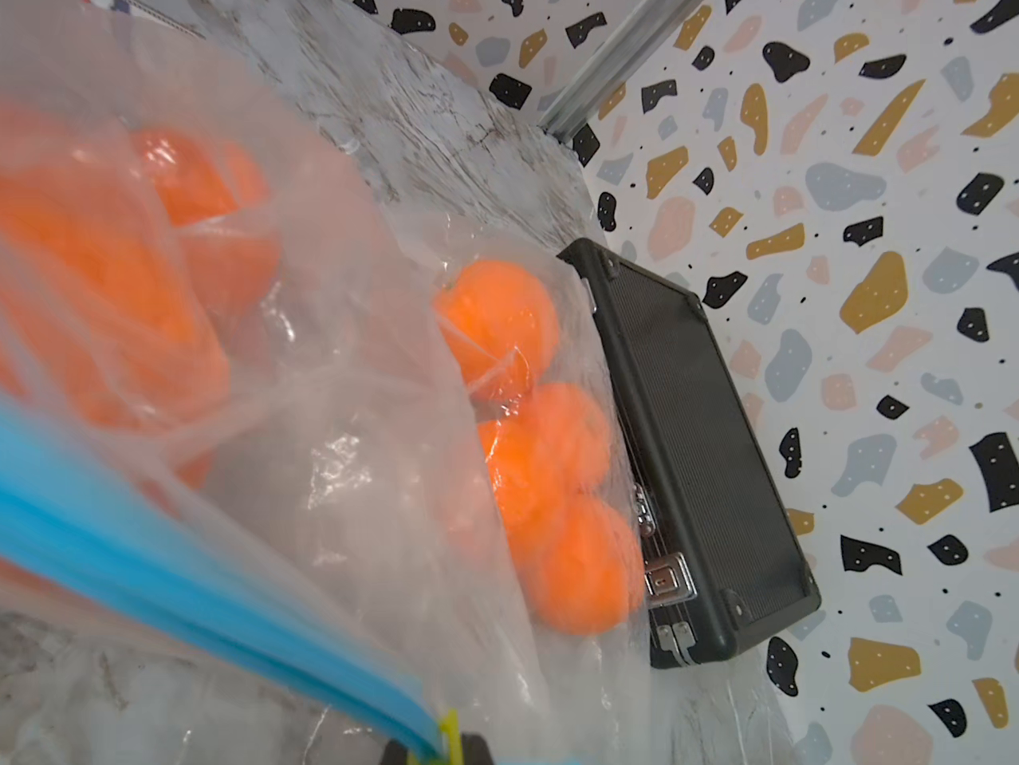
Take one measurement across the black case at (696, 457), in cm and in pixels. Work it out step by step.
True span ≈ 29.6 cm
Edge pixels: (656, 275), (740, 651)
Span in the image = √((740 - 656)² + (651 - 275)²) = 385 px
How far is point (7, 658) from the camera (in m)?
0.165
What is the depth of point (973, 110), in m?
0.413
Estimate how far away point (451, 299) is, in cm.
28.4
